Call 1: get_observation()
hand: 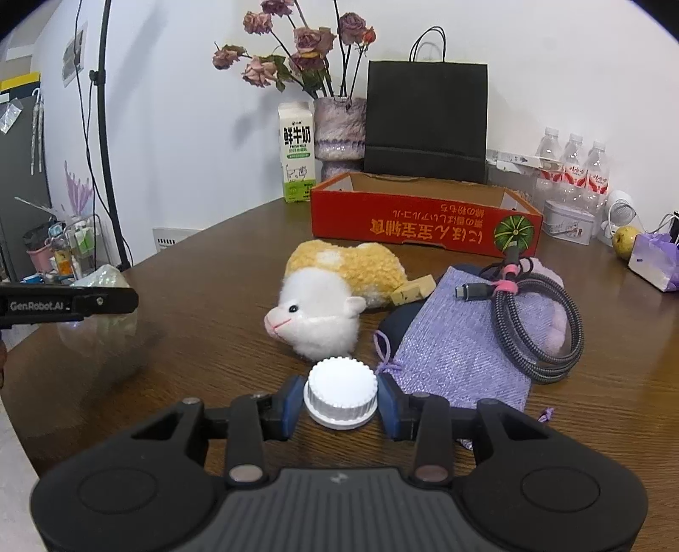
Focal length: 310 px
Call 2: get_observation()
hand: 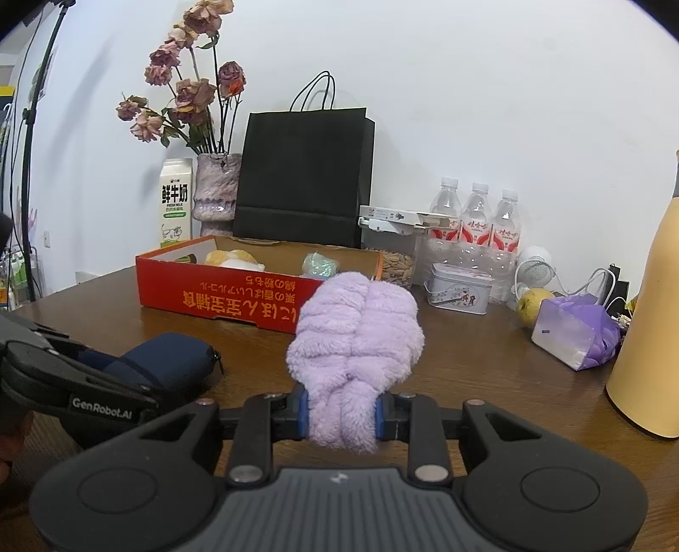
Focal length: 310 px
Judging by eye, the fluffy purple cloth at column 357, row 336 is 13.3 cm from the camera.
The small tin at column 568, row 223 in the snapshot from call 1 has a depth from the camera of 48.7 cm.
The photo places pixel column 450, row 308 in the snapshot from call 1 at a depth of 22.0 cm.
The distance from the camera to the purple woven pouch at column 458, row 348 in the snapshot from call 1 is 19.4 cm.
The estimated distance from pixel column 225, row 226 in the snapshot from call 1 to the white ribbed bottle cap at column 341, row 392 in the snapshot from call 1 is 49.8 cm.
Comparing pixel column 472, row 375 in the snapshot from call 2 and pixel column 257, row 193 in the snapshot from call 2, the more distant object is pixel column 257, row 193 in the snapshot from call 2.
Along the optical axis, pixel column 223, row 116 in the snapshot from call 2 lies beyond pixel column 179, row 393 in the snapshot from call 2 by 31.1 cm.
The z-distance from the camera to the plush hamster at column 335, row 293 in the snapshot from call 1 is 21.6 cm.
